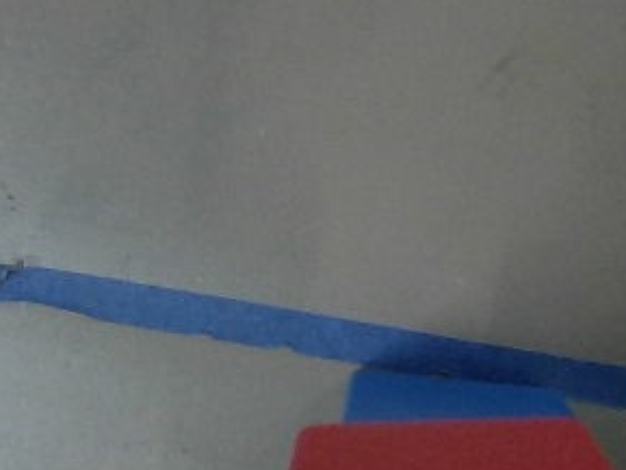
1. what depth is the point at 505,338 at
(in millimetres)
226 millimetres.
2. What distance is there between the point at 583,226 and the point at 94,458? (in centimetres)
Around 12.5 centimetres.
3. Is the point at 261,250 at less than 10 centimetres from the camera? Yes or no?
No.
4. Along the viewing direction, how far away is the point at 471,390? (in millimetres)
I'd estimate 219 millimetres.
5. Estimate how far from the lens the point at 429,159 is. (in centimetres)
Maybe 22.4 centimetres.
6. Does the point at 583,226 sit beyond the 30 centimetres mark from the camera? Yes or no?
No.
